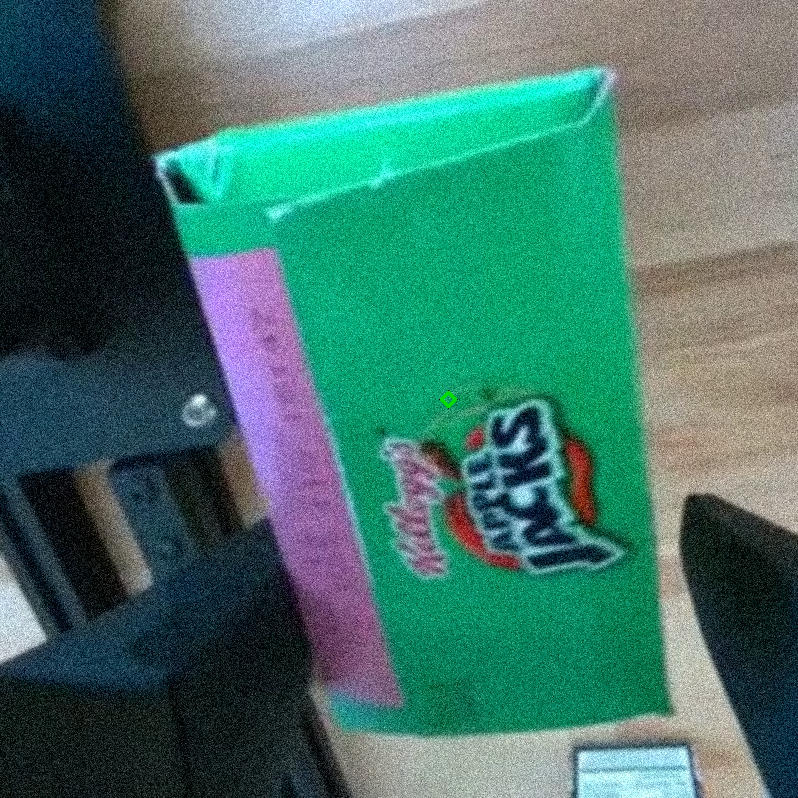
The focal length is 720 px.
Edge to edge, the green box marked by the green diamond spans 4 centimetres.
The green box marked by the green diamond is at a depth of 7 centimetres.
